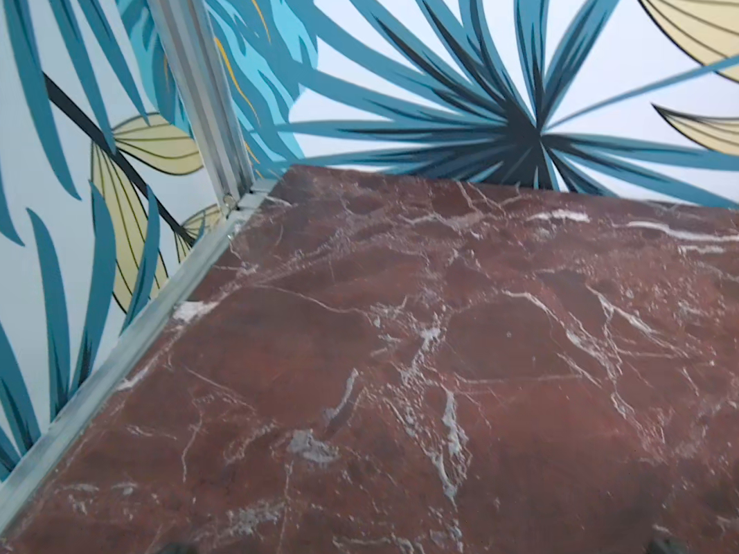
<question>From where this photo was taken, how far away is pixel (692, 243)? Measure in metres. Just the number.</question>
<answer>0.365</answer>
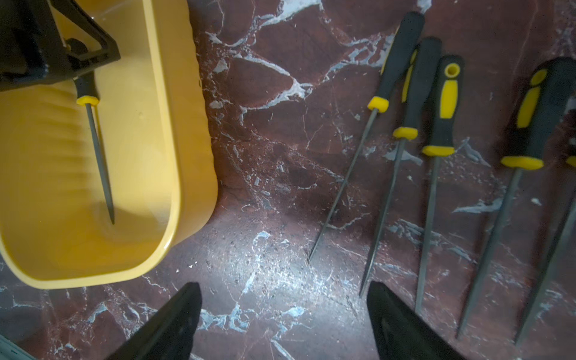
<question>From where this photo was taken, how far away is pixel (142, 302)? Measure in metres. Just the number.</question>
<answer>0.201</answer>
